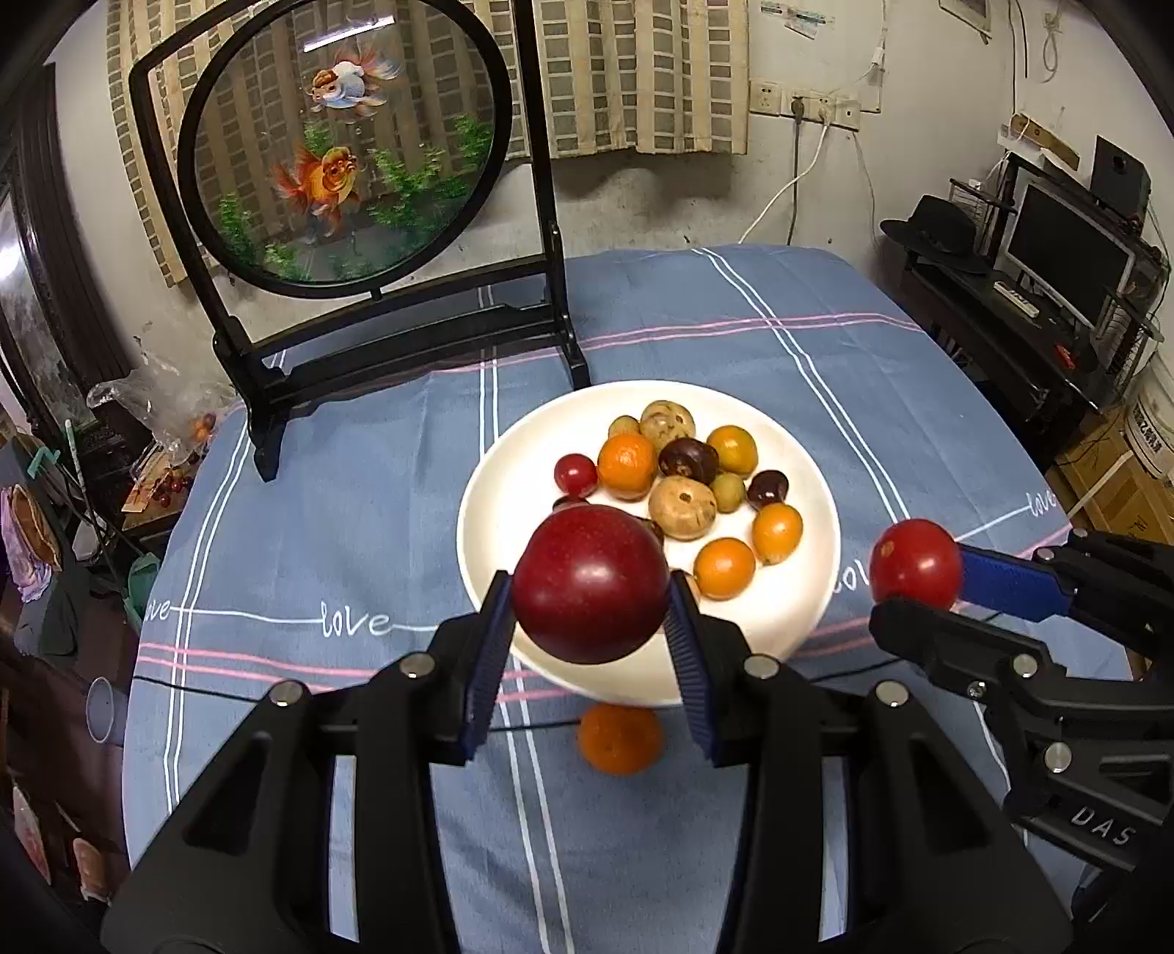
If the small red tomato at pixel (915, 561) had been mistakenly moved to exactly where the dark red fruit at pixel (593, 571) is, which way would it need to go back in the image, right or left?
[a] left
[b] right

b

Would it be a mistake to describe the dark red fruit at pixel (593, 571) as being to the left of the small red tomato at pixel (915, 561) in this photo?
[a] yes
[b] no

b

